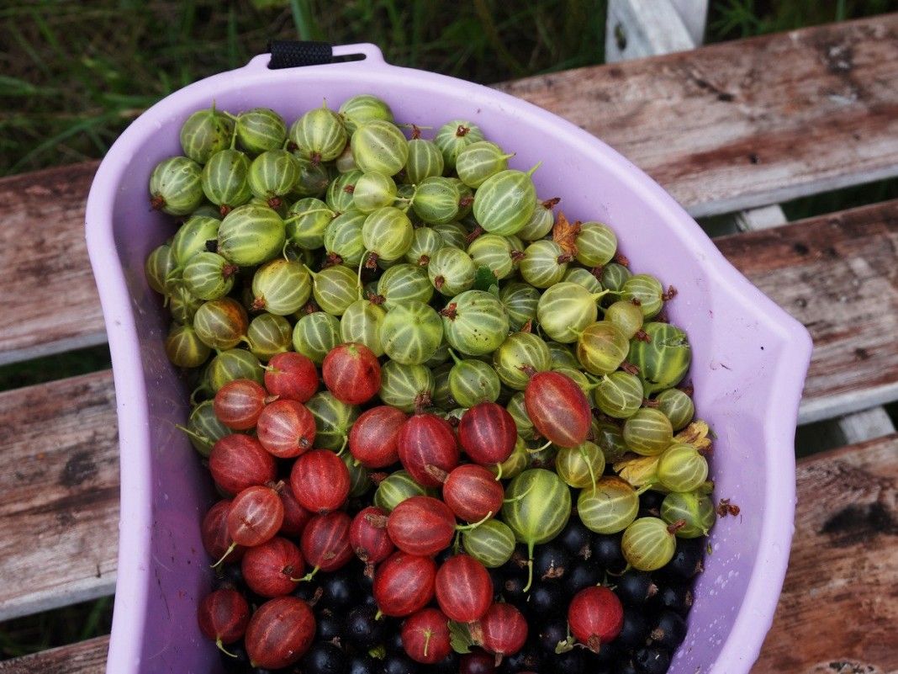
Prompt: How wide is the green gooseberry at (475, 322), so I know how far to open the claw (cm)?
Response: 2.1 cm

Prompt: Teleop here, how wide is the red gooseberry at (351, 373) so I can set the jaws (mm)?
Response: 18 mm

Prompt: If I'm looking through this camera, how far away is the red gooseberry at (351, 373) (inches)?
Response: 15.3 in

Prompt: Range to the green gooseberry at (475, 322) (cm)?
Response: 39.1 cm

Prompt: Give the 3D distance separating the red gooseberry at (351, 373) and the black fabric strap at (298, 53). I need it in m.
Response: 0.130 m

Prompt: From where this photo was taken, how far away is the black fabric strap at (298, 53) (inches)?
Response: 17.5 in

